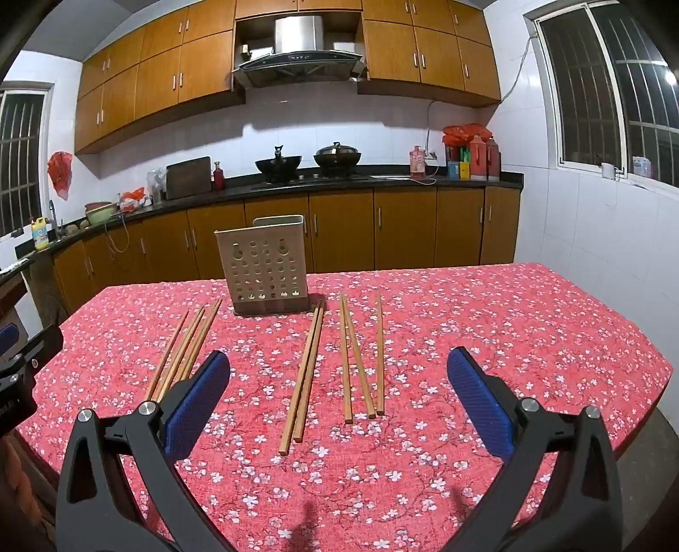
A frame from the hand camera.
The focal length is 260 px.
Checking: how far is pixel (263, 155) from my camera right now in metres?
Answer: 1.83 meters
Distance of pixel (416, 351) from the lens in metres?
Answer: 0.31 meters
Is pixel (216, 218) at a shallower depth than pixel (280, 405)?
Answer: No
